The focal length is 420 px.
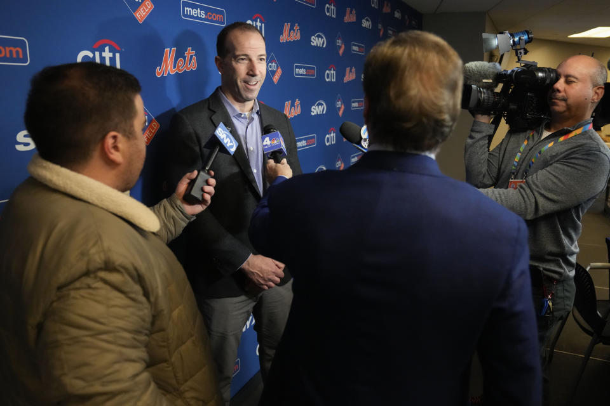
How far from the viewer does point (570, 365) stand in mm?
2592

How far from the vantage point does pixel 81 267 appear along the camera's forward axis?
661mm

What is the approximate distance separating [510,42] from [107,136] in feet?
5.79

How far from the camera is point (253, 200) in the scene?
5.34 feet

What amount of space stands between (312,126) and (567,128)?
155 cm

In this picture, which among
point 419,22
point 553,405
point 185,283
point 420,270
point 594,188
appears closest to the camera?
point 420,270

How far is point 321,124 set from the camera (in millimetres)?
2895

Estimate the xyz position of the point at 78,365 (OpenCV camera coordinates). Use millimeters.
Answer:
(-354, 255, 653)

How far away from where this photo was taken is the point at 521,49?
6.14 feet

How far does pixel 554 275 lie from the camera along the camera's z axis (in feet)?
5.21

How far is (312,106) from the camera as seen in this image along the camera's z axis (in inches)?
108

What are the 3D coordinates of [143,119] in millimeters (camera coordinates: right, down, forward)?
(-325, -168, 841)

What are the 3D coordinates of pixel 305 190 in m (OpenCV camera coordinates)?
(0.00, -0.02, 0.79)

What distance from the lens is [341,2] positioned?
3021mm

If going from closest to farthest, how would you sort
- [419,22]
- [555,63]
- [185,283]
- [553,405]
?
1. [185,283]
2. [553,405]
3. [419,22]
4. [555,63]

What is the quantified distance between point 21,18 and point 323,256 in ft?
3.38

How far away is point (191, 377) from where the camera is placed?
0.88 meters

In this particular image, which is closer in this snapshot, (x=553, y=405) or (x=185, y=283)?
(x=185, y=283)

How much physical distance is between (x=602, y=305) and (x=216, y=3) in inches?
98.9

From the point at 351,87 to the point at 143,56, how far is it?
2.21 metres

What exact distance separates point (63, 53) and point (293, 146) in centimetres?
92

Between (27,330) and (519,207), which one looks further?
(519,207)
